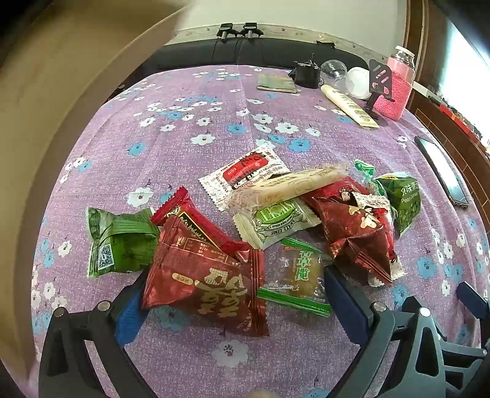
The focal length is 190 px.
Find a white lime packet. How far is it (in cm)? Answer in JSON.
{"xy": [275, 223], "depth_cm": 11.7}
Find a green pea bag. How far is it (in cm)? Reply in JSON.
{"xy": [401, 196], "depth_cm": 11.9}
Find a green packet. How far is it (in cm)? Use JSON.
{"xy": [119, 242], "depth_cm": 9.1}
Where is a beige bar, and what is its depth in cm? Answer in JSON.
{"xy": [291, 183], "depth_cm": 12.0}
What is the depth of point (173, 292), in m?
0.076
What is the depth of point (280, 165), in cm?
15.6
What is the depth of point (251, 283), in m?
0.092
